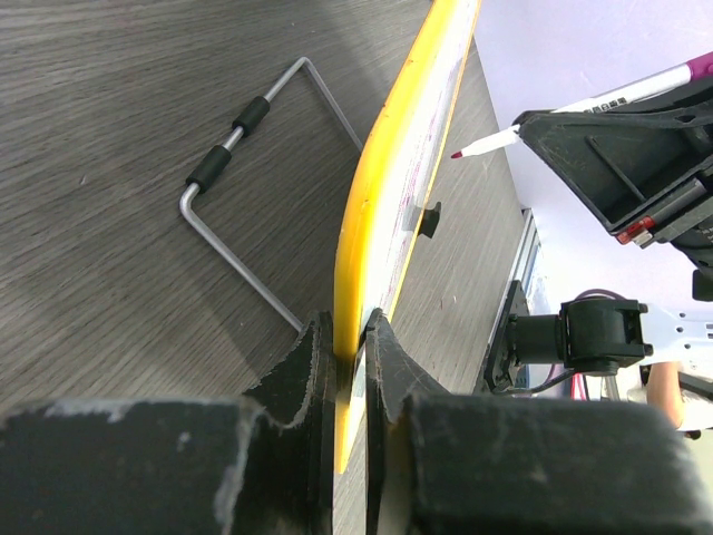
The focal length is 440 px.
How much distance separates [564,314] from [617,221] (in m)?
0.30

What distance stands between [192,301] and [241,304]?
0.03 metres

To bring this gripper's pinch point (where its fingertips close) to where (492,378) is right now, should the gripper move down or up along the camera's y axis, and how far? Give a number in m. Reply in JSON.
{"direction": "down", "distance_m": 0.106}

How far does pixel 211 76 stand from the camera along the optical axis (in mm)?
224

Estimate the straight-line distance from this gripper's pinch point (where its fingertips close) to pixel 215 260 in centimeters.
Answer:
9.5

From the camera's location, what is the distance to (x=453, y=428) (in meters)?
0.03

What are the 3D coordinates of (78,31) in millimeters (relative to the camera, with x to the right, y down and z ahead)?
(-111, -95, 172)

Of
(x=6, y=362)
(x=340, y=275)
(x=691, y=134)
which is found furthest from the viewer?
(x=691, y=134)

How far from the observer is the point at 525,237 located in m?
0.73

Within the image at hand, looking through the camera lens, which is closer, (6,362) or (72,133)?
(6,362)

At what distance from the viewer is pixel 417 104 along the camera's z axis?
9.7 cm

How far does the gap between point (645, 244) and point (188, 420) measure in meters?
0.28

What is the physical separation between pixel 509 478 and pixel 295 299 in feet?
0.76

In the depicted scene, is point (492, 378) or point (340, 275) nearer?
point (340, 275)

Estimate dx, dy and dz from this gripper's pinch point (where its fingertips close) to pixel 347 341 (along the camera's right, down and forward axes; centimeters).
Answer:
(0.1, -0.1, -4.3)

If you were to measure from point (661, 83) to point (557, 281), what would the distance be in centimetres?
67.0

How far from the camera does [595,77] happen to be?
0.62 m

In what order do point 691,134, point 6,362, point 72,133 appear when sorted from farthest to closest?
1. point 691,134
2. point 72,133
3. point 6,362

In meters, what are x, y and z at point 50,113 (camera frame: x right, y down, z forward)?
(-0.114, -0.058, 0.160)

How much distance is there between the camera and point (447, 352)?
1.395ft

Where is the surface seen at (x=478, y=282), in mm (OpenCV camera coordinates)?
(144, 15, 522)

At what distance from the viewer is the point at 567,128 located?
240 mm

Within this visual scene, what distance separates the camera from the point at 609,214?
0.26 m

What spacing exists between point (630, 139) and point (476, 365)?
30.7 centimetres

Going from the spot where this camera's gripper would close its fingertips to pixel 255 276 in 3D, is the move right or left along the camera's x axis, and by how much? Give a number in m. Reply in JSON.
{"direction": "left", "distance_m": 0.051}

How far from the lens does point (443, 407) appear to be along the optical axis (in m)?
0.03
